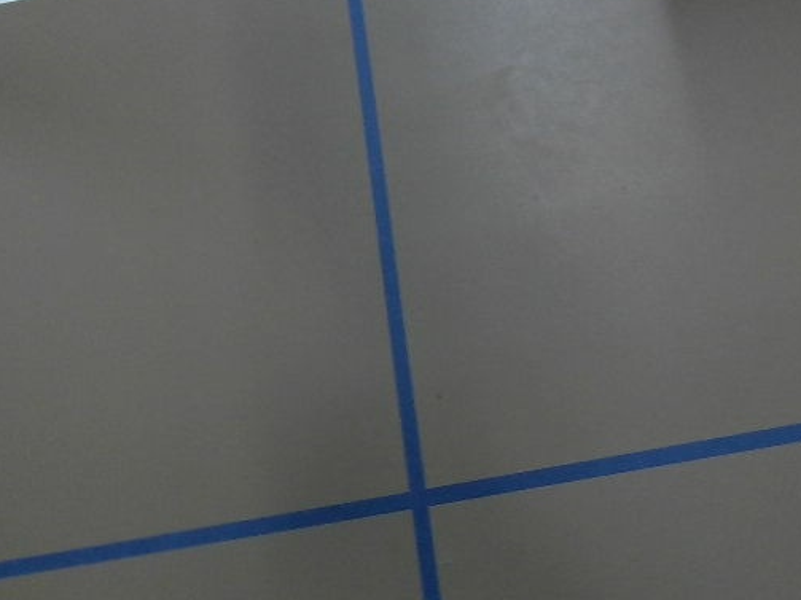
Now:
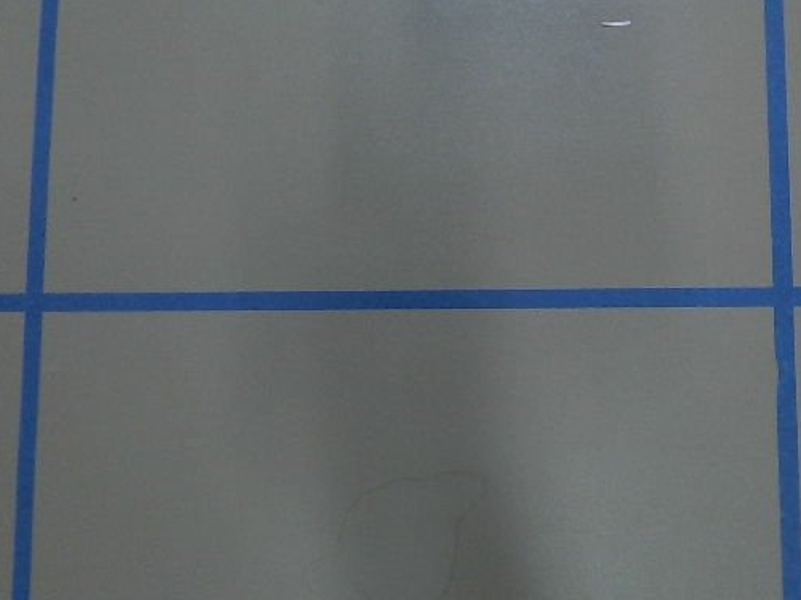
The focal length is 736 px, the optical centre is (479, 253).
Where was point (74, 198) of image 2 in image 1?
[438, 396]
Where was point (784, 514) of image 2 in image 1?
out of view
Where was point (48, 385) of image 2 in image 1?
[447, 576]
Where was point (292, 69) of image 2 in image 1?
[611, 250]
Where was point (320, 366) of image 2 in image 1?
[702, 516]
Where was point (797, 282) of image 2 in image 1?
out of view
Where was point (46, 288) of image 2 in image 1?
[428, 484]
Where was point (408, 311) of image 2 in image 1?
[771, 449]
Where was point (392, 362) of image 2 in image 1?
[768, 500]
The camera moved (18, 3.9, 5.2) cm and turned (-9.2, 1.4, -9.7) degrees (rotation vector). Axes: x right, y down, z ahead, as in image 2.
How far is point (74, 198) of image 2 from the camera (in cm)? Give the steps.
Same point in image 1: (438, 396)
Lens distortion: small
Corrected for the turn = (438, 396) rotated by (9.2, -1.4, 9.7) degrees = (408, 267)
Disparity in x = 408 - 74 = 334 px
Pixels from centre = 408 - 479 = -71 px
Depth = (focal length × move right - pixels from centre × move ahead) / disparity = (736 × 18 - (-71) × 5.2) / 334 = (13248 - (-369.2)) / 334 = 13617.2 / 334 = 40.8 cm
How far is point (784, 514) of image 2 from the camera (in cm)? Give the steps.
Same point in image 1: out of view, so can't triangulate
Depth ≈ 37.2 cm
